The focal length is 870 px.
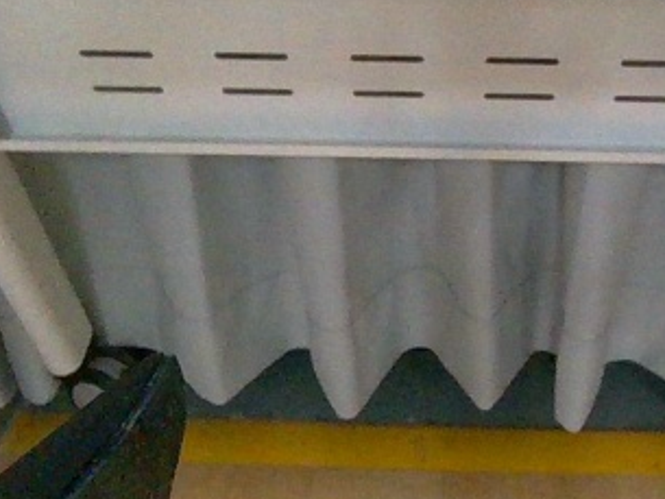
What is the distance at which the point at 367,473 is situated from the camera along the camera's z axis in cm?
83.1

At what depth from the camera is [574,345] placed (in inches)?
29.53

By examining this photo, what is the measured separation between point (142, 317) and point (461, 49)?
1.396ft

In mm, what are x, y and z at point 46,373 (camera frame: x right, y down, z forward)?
(-253, 110, 829)

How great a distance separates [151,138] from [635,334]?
0.47 meters

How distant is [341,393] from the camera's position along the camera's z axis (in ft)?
2.66

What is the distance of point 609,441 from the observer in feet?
2.75

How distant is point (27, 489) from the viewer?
8.2 centimetres

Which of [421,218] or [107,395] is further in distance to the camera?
[421,218]

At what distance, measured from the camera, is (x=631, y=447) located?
2.721ft

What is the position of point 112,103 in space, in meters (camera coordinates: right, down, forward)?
(-0.145, -0.098, 0.594)

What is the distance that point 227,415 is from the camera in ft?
2.96

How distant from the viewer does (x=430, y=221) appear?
0.74m

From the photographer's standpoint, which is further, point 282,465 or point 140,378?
point 282,465

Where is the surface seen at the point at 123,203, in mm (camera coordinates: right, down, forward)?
(-174, -40, 759)

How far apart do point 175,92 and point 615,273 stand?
380 millimetres

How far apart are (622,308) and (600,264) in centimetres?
10.5

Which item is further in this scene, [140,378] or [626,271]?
[626,271]

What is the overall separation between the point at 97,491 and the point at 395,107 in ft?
1.69

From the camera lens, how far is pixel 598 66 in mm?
539

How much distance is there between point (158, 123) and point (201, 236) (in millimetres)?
153
